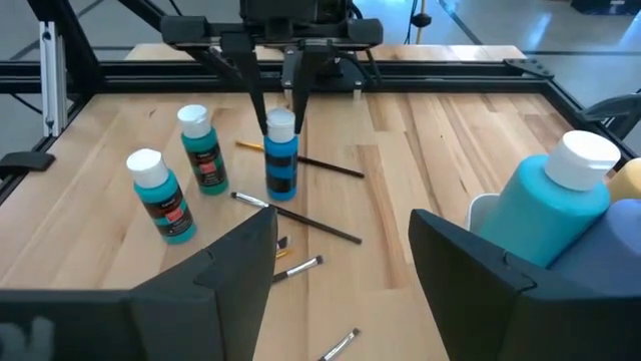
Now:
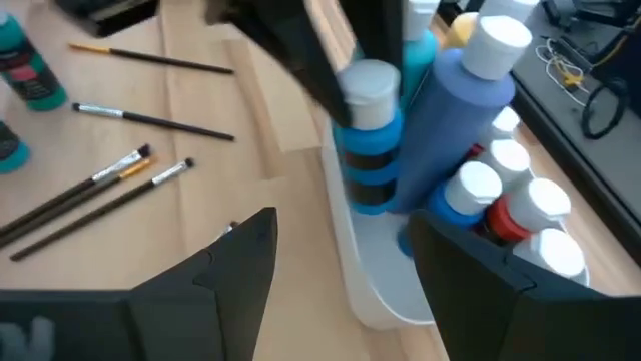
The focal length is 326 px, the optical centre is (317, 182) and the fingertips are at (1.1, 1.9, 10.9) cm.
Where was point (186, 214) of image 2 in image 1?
[312, 310]
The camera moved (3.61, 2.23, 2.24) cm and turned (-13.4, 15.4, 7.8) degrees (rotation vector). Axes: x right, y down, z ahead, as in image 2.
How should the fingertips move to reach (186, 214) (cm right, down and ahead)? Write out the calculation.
In image 1: (312, 310)
Lens distortion: small
With the camera's turn undone = (312, 310) rotated by (13.4, -15.4, -7.8) degrees = (237, 236)
Parallax in x = 237 − 186 = 51 px
Pixels from centre = 237 − 317 = -80 px
Depth = (focal length × move right − pixels from centre × move ahead) ÷ parallax = (326 × 3.61 − (-80) × 2.24) ÷ 51 = (1176.86 − (-179.2)) ÷ 51 = 1356.06 ÷ 51 = 26.6 cm
Right of the camera = (x − centre x) × depth ÷ focal length = (186 − 317) × 26.6 ÷ 326 = -10.7 cm
Down from the camera = (y − centre y) × depth ÷ focal length = (214 − 182) × 26.6 ÷ 326 = 2.6 cm
From the fingertips = (right, down, depth) − fingertips = (-10.7, 2.6, 26.6) − (1.1, 1.9, 10.9) = (-11.8, 0.7, 15.7) cm
Would closing now pinch that exact spot? no
